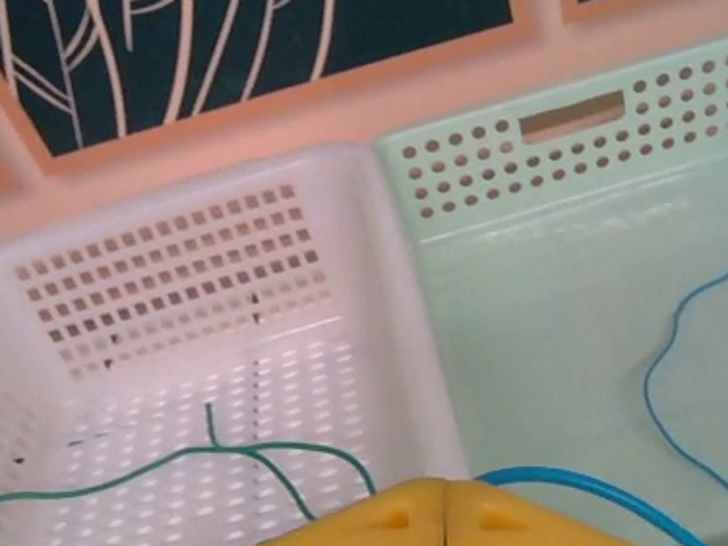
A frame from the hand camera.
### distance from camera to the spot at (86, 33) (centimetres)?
45.8 cm.

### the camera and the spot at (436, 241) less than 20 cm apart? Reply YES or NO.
NO.

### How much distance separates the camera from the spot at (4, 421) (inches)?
17.5 in.

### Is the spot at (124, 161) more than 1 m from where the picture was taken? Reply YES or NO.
NO.

